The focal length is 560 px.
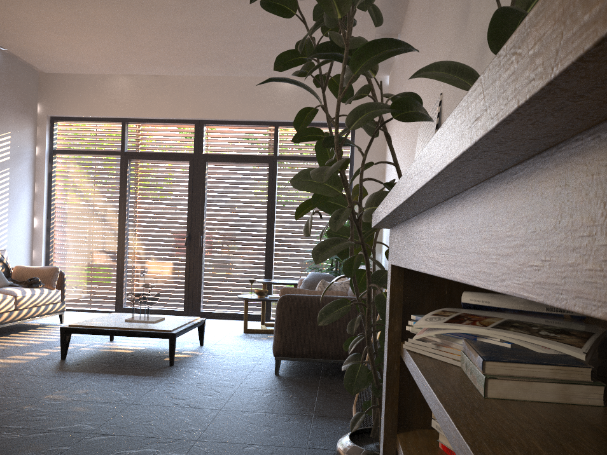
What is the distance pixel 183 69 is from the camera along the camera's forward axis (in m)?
7.68

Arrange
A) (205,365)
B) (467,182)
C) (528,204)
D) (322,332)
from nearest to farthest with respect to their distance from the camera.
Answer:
(528,204)
(467,182)
(322,332)
(205,365)

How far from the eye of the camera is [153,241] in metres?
8.40

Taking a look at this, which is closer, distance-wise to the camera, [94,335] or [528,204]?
[528,204]

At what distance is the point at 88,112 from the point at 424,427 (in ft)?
26.5

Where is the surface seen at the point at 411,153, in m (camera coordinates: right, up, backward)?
(0.91, 0.62, -4.82)

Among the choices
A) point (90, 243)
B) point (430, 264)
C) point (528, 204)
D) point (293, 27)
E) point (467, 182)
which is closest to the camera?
point (528, 204)

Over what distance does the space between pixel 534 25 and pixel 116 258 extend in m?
8.70

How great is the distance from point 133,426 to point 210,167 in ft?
18.3

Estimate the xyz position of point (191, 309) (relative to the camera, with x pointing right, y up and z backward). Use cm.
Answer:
(-165, -121, -824)

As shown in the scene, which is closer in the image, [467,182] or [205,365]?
[467,182]

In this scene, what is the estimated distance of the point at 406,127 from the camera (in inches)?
210

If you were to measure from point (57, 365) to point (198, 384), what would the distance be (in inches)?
53.2

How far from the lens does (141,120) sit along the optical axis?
841cm

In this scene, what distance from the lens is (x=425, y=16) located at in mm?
4297

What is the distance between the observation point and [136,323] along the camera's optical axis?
5.27 meters

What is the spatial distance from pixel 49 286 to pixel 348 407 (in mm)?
4640

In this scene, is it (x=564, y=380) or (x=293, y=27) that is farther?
(x=293, y=27)

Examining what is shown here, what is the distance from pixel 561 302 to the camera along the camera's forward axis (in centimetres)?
31

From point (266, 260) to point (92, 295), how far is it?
2.71 m

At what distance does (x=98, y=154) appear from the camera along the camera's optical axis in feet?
27.7

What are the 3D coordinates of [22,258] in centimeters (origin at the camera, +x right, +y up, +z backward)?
(-405, -45, -807)

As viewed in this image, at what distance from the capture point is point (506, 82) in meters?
0.28
